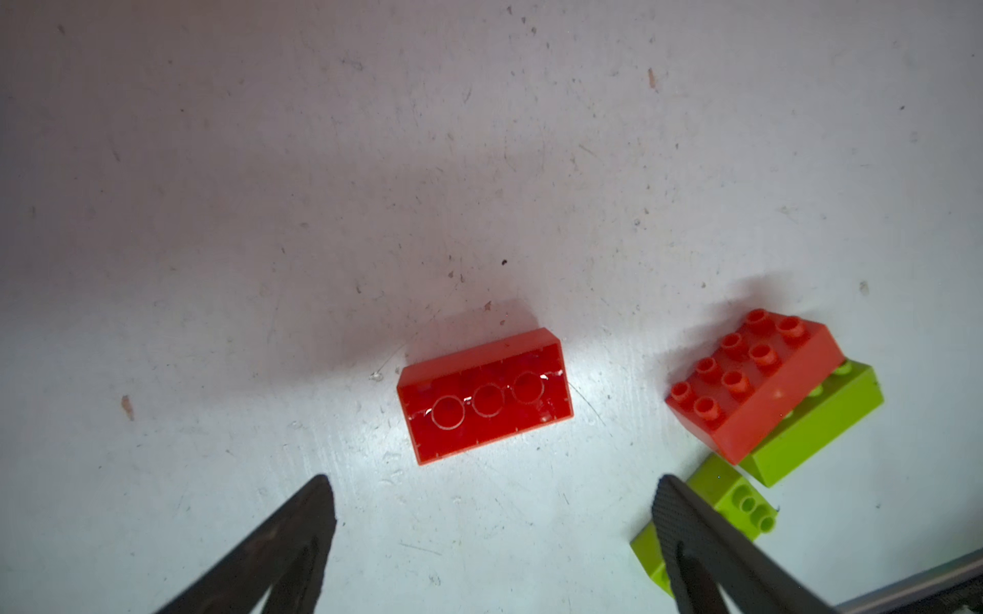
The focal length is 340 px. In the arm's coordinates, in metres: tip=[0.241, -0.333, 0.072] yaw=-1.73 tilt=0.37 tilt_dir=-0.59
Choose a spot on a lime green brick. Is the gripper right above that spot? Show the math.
Lime green brick: pixel (848, 395)
Where the gripper would land: (473, 427)
Offset right in the image ~ 0.158 m
Offset up in the image ~ 0.006 m
Image right, in the arm's axes = (cos(yaw), sin(yaw)) = (cos(-1.73), sin(-1.73)) = (-0.159, -0.987)
Image up, in the arm's axes = (-sin(yaw), cos(yaw)) = (0.987, -0.159)
Move = offset right * image right + offset up * image up = 0.158 * (-0.159, -0.987) + 0.006 * (0.987, -0.159) = (-0.019, -0.157) m
Target = tip + move = (0.241, -0.333) + (-0.019, -0.157) = (0.222, -0.490) m
Distance to move = sqrt((-0.019)**2 + (-0.157)**2) = 0.158 m
Lined up (within 0.02 m)? 0.158 >= 0.02, so no
